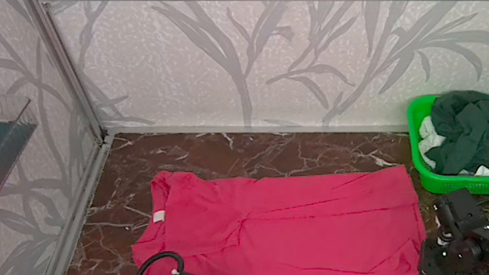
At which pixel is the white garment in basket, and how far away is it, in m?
(430, 139), 1.186 m
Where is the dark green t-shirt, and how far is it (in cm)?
(479, 129), 106.5 cm
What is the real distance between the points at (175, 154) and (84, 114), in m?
0.237
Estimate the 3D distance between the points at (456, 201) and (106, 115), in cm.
91.5
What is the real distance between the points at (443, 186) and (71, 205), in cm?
86.9
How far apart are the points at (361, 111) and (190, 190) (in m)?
0.477
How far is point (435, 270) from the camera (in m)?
0.842
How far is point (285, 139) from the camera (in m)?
1.229
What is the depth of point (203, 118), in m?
1.263
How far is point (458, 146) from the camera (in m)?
1.093
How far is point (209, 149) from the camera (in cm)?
121.3
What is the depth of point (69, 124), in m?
1.162
